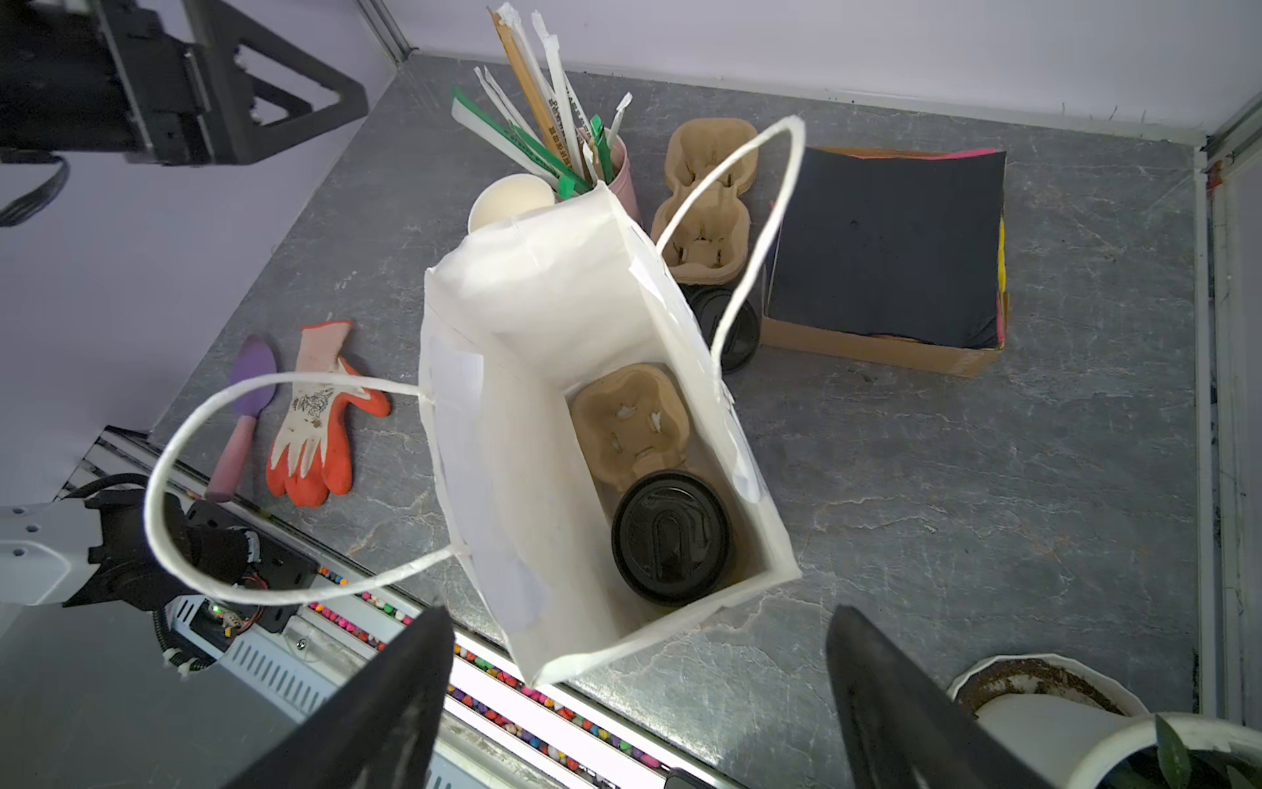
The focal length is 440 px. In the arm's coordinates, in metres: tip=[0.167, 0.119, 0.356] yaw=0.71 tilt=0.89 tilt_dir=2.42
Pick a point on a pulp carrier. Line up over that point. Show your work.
Pulp carrier: at (633, 417)
Spot straight below the gripper: (700, 604)
Gap right in the picture: about -0.057 m
Gap up in the picture: about 0.160 m
Picture right, in the arm's axes = (cos(yaw), sin(yaw)) = (cos(0.71), sin(0.71)) = (0.758, 0.652)
Picture up, in the arm's axes = (-sin(yaw), cos(yaw)) = (-0.652, 0.758)
Move = gap right * picture right + gap up * picture up = -0.057 * (0.758, 0.652) + 0.160 * (-0.652, 0.758) = (-0.148, 0.084) m
New position = tip + move = (0.167, 0.119) + (-0.148, 0.084) = (0.019, 0.203) m
Length of the move = sqrt((-0.148)^2 + 0.084^2) = 0.170 m
Lined up before the move (within 0.02 m)? 0.170 >= 0.02, so no
